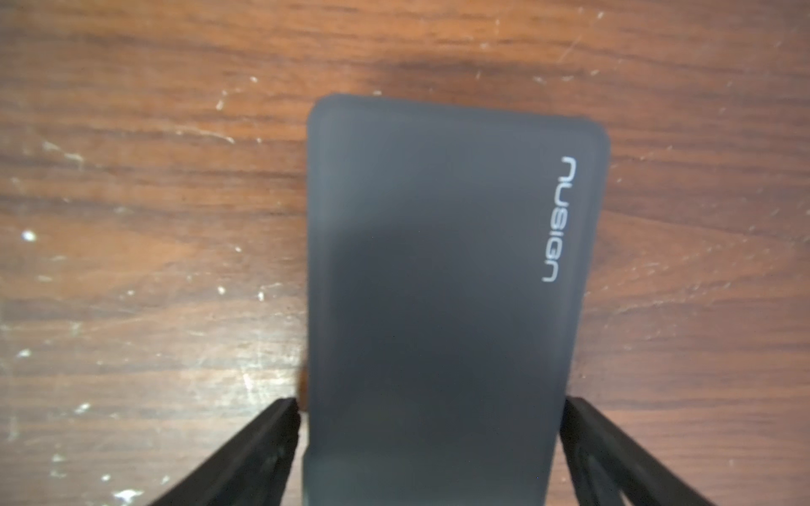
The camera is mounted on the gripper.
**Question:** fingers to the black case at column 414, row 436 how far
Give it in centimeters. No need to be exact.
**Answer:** 2

